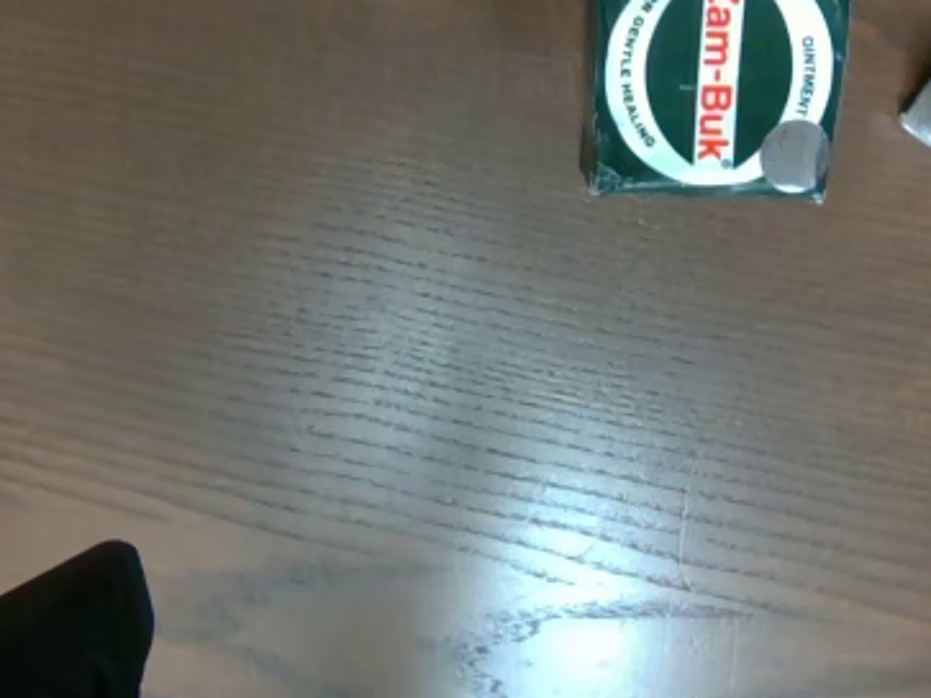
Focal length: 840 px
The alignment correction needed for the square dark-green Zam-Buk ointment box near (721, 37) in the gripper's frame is 0.044 m right and 0.040 m up.
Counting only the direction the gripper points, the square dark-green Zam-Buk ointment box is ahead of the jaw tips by 0.137 m.
